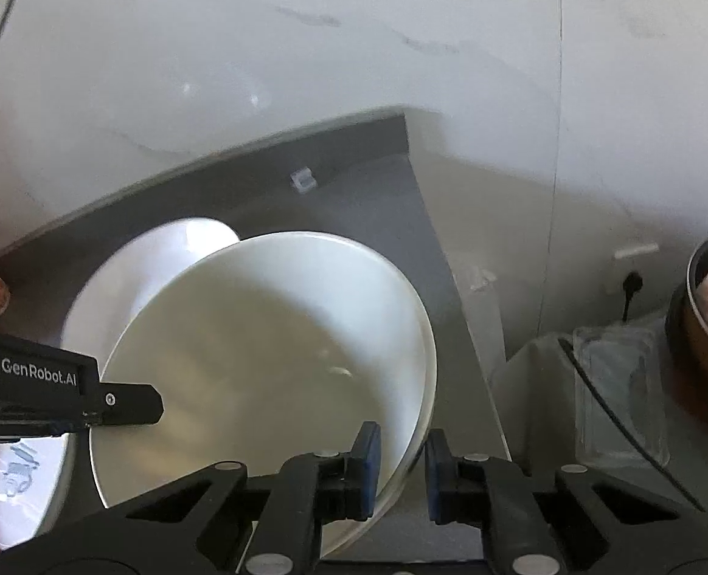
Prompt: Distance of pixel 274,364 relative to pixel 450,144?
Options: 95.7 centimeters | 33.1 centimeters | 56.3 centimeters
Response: 33.1 centimeters

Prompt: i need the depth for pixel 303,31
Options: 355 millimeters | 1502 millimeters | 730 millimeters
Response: 355 millimeters

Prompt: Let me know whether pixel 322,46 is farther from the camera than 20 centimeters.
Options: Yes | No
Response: Yes

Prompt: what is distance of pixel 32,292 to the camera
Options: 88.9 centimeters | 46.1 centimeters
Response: 46.1 centimeters

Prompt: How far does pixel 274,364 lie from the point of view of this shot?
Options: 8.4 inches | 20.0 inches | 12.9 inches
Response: 8.4 inches

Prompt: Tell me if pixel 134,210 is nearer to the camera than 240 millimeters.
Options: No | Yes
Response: No

